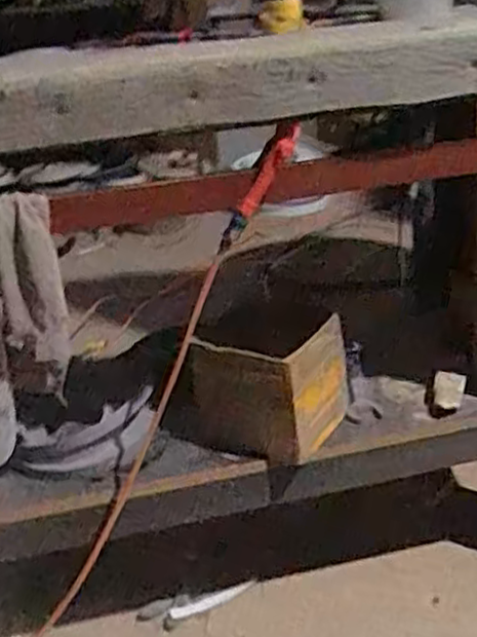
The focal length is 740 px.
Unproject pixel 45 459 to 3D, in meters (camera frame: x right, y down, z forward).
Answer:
(-0.304, 0.221, 1.184)

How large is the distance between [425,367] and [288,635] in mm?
696

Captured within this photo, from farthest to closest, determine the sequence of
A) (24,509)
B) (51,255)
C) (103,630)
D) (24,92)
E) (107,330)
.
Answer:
1. (107,330)
2. (103,630)
3. (24,509)
4. (51,255)
5. (24,92)

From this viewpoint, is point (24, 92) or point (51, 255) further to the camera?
point (51, 255)

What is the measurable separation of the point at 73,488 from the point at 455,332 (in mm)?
921

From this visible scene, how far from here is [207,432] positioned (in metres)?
1.22

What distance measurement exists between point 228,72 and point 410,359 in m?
1.01

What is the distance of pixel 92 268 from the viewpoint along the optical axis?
2.82 meters

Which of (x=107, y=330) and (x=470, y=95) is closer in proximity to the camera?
(x=470, y=95)

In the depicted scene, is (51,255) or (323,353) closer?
(51,255)

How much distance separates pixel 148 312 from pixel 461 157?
1.62 metres

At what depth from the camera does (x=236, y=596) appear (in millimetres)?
1368

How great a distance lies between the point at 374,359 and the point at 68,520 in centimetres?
84.5

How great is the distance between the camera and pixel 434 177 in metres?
1.07

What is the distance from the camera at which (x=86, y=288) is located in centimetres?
274.1

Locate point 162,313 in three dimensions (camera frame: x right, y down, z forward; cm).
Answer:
(-25.5, -1.7, 248.5)

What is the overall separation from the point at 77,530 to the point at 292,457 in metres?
0.36

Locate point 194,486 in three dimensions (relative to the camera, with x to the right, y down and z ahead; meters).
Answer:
(-0.071, 0.267, 1.202)

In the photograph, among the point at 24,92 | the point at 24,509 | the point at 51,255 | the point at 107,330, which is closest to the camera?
the point at 24,92

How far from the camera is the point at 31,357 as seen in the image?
1.04m

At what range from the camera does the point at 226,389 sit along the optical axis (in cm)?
117.7

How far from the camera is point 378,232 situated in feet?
9.29

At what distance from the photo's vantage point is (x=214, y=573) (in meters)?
1.42
